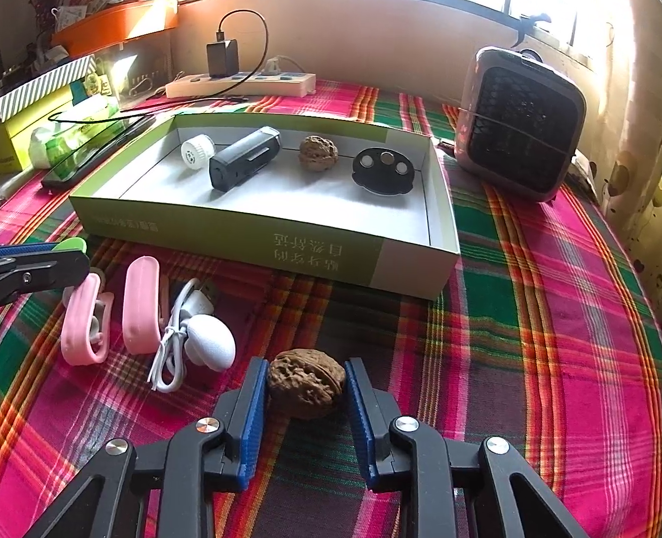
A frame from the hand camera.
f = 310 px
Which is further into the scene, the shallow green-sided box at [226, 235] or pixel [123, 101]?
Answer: Pixel [123, 101].
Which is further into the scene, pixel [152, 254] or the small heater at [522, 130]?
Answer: The small heater at [522, 130].
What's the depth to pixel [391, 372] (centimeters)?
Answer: I'd say 13.0 centimeters.
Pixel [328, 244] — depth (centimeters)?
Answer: Roughly 14.2 centimeters.
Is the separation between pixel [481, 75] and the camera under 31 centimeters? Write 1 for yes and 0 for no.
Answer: 1
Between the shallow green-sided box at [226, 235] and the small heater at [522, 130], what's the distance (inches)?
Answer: Estimated: 9.9 inches.
